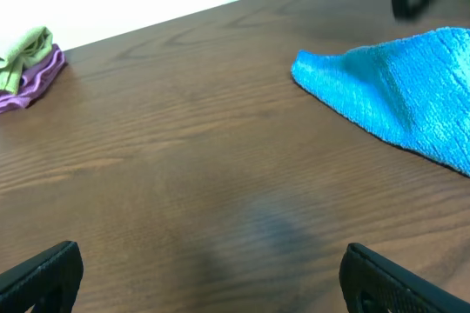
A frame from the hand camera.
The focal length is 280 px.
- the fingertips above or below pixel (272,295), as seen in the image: above
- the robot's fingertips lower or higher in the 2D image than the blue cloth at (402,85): lower
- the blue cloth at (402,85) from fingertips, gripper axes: right: 18.0 cm, then up: 1.8 cm, then forward: 19.1 cm
